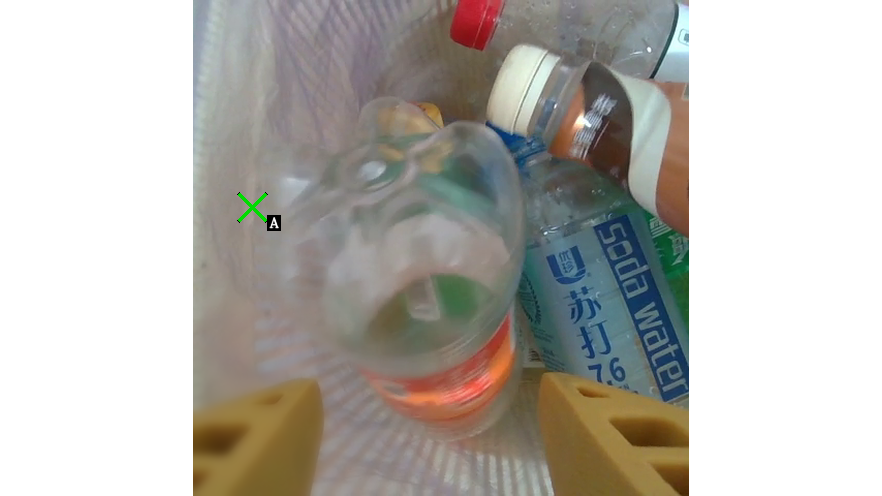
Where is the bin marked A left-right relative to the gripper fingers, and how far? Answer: For the bin marked A: 0.05 m left.
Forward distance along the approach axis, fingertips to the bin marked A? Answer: 0.04 m forward.
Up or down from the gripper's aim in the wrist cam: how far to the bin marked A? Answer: A correction of 0.03 m up.
